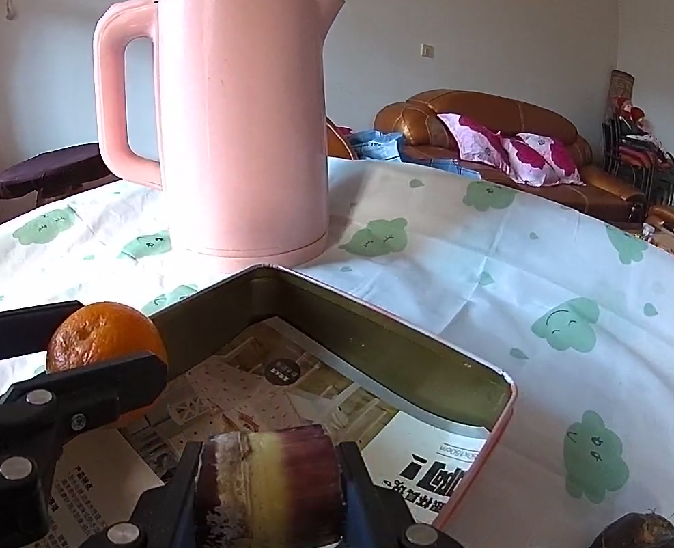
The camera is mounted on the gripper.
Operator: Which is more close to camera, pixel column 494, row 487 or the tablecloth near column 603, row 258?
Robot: pixel column 494, row 487
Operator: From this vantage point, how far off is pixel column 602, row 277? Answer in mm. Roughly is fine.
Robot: 297
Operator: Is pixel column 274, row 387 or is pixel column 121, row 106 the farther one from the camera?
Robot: pixel column 121, row 106
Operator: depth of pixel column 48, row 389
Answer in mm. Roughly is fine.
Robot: 87
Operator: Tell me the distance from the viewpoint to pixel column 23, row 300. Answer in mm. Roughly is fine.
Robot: 263
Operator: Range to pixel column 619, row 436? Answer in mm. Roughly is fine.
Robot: 191
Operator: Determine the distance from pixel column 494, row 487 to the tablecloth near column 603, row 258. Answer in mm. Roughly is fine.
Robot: 235
